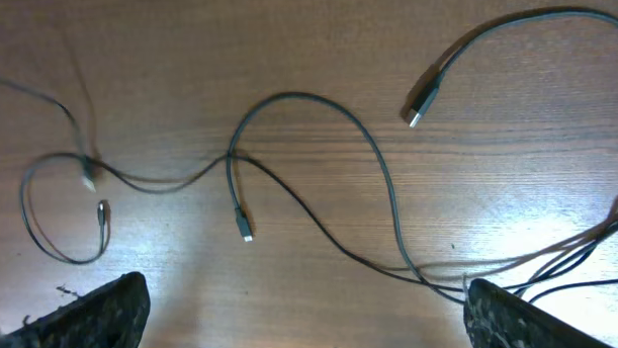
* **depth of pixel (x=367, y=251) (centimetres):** 34.3
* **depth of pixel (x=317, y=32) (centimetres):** 28.6
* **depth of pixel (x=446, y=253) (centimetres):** 32.6
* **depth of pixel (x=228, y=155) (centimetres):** 34.0
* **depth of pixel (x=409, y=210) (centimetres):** 32.0
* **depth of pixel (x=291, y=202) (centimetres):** 34.2
